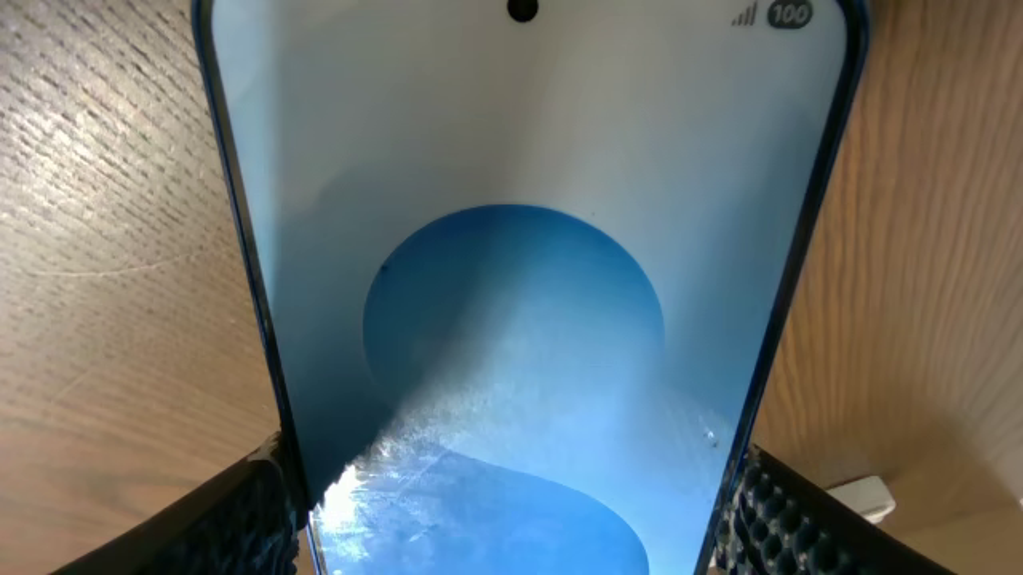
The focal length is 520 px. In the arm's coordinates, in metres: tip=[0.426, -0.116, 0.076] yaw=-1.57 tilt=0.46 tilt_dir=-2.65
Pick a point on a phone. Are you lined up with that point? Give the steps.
Phone: pixel (528, 170)
Where the gripper would land: (510, 471)
Offset right in the image ≈ 0.006 m
Offset up in the image ≈ 0.053 m
Image right, in the arm's axes = (cos(yaw), sin(yaw)) = (cos(-1.57), sin(-1.57)) = (0.001, -1.000)
Image up, in the arm's axes = (-sin(yaw), cos(yaw)) = (1.000, 0.001)
Move = offset right × image right + offset up × image up = 0.006 × (0.001, -1.000) + 0.053 × (1.000, 0.001) = (0.053, -0.006) m
Target = tip + move = (0.426, -0.116) + (0.053, -0.006) = (0.479, -0.122) m
Distance to move = √(0.053² + (-0.006)²) = 0.053 m
Lined up (within 0.02 m)? 0.053 ≥ 0.02, so no
